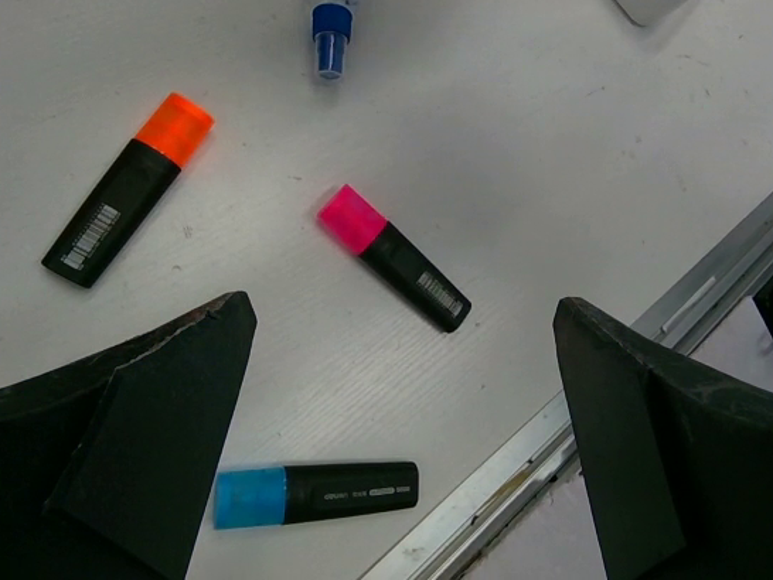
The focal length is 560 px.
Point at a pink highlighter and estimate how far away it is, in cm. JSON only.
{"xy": [394, 256], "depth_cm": 31.4}
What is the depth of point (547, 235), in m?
0.378
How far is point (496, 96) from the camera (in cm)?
38.1
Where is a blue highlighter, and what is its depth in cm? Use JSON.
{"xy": [316, 493], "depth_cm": 27.6}
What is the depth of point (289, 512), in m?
0.269
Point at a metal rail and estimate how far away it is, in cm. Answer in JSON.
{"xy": [743, 269], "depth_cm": 44.8}
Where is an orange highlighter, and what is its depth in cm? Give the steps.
Pixel: (128, 188)
Endpoints: (64, 277), (195, 103)
Span in pixels = √((195 − 64)² + (277 − 103)²) = 218 px
True span ≈ 10.5 cm
Distance = focal length × true span / span in pixels = 560 × 10.5 / 218 = 27.0 cm
